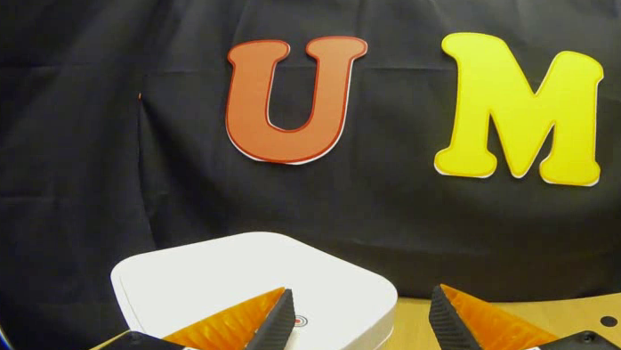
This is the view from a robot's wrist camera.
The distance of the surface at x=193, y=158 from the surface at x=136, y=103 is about 24.5 cm.
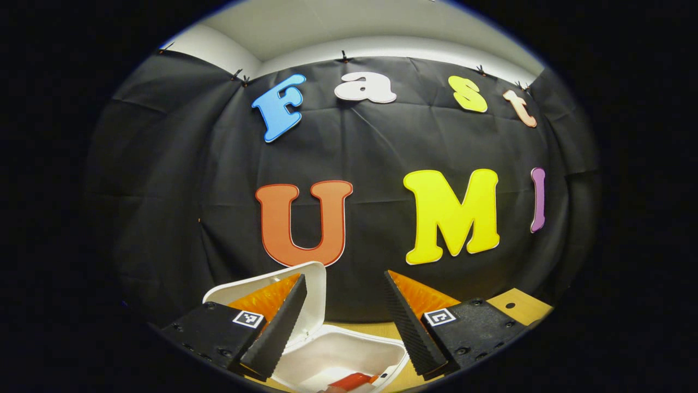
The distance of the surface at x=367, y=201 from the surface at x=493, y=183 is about 44.2 cm.
